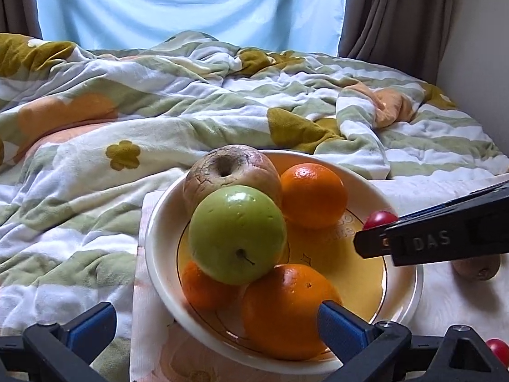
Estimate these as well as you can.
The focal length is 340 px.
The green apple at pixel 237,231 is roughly 5.2 cm across.
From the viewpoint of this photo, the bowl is 22.3 cm away.
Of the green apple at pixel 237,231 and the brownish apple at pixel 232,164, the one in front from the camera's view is the green apple.
